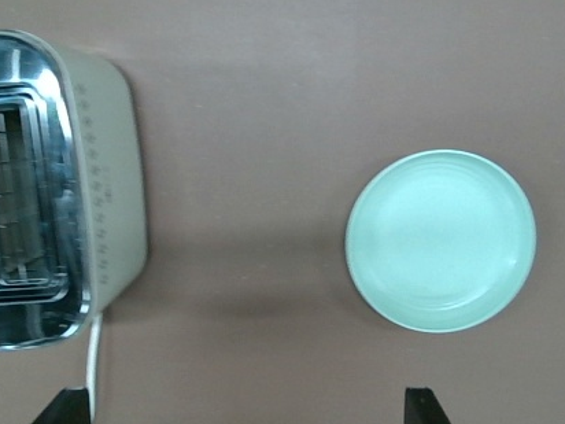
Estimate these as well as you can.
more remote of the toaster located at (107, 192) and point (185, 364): Point (185, 364).
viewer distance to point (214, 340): 61 centimetres.
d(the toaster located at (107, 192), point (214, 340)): 24 centimetres.
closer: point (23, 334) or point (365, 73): Point (23, 334).
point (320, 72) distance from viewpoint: 56 centimetres.
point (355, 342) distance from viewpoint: 61 centimetres.
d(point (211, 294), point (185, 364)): 9 centimetres.
